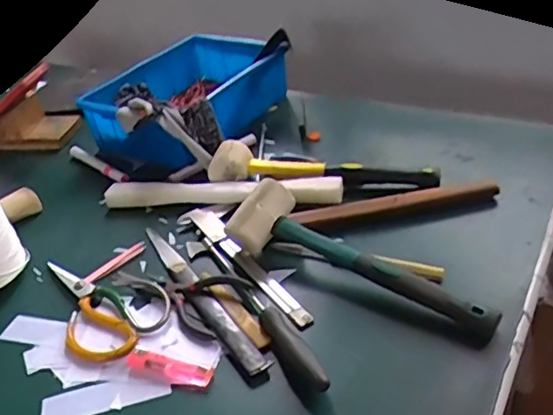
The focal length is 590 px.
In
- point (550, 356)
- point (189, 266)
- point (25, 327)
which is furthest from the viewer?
point (550, 356)

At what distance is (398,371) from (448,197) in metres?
0.257

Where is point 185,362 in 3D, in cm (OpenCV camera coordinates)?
(-8.2, 14.0, 52.8)

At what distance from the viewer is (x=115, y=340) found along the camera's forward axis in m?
0.554

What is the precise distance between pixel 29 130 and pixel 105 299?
0.446m

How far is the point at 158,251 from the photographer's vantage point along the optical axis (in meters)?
0.675

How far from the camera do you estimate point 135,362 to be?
0.529m

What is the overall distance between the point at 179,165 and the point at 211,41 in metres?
0.327

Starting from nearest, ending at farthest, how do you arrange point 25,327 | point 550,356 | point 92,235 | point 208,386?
point 208,386, point 25,327, point 92,235, point 550,356

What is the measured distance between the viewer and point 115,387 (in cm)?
51.7

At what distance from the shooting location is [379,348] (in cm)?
52.0

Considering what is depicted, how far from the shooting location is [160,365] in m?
0.525

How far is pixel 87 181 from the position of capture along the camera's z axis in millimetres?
841

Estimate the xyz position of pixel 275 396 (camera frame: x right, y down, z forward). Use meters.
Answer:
(-0.001, 0.158, 0.493)

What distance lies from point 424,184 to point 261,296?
0.291 m

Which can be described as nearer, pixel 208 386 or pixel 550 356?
pixel 208 386

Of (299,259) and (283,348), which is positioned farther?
(299,259)

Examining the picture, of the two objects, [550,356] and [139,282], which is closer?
[139,282]

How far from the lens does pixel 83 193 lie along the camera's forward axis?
80.9cm

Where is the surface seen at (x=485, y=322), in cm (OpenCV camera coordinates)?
(18.4, 10.1, 51.7)

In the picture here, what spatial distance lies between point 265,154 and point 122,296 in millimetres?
318

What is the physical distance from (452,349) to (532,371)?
2.185 feet

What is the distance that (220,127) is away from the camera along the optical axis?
815 mm
